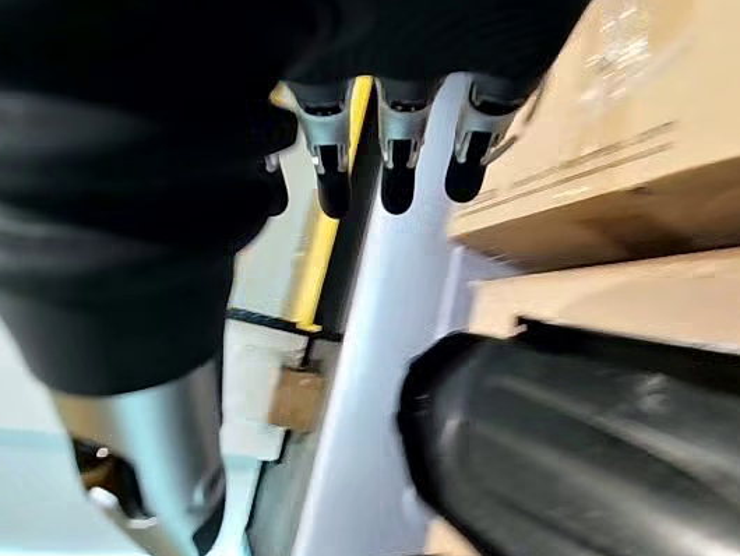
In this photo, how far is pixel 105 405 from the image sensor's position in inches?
2.47

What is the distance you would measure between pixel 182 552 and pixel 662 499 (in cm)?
18.3

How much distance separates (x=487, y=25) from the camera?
0.222 feet

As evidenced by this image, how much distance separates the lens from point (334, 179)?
157 mm

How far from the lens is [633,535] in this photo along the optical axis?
183mm

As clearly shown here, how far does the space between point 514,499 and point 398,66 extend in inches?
8.80

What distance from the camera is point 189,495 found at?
0.257ft

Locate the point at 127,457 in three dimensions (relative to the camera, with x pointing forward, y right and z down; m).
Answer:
(0.070, -0.039, 0.029)

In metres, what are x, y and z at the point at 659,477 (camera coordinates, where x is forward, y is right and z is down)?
(0.183, 0.118, 0.081)

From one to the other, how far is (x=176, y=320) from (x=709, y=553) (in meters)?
0.204

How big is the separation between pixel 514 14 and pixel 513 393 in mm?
217

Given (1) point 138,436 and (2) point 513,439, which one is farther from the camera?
(2) point 513,439

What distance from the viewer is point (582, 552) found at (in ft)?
0.637

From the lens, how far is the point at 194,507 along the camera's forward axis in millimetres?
80

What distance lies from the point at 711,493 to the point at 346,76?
197 millimetres

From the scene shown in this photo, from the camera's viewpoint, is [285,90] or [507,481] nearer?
[285,90]

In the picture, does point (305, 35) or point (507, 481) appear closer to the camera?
point (305, 35)

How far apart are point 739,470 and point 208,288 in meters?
0.200

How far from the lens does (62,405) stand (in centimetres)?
6.3

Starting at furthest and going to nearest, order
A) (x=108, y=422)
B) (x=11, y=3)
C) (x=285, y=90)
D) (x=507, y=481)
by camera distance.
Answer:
(x=507, y=481), (x=285, y=90), (x=108, y=422), (x=11, y=3)

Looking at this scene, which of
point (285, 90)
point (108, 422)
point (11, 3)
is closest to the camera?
point (11, 3)

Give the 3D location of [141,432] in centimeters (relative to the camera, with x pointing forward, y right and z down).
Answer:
(6.7, -3.5, 2.4)

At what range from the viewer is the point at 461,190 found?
162 mm
